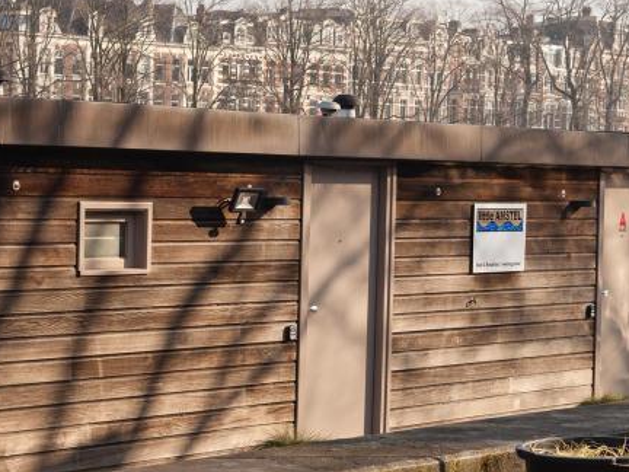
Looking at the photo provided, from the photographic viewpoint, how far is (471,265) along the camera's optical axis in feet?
35.0

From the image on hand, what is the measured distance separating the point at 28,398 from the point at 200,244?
4.57 feet

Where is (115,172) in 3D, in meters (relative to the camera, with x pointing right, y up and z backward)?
(-1.05, 0.33, -8.58)

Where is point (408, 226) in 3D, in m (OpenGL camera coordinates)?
(0.60, 0.06, -10.29)

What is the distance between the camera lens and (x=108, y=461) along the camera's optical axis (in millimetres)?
8670

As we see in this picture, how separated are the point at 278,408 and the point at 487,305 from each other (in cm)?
186

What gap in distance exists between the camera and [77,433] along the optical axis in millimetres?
8513

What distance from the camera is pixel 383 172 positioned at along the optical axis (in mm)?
10087

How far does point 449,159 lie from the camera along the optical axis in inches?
403

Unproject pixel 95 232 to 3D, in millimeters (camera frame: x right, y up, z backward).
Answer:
(-1159, 19, -8604)

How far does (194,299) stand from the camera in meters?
9.03

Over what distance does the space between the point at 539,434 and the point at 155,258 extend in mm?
2960

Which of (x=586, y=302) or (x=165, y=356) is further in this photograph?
(x=586, y=302)

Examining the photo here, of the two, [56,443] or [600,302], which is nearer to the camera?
[56,443]

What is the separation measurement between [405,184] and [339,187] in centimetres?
53

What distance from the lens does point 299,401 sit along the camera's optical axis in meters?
9.72

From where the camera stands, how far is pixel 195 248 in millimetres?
9046

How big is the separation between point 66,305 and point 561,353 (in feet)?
14.1

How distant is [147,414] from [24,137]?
1.79m

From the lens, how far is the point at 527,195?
1108 cm

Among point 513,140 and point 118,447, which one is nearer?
point 118,447
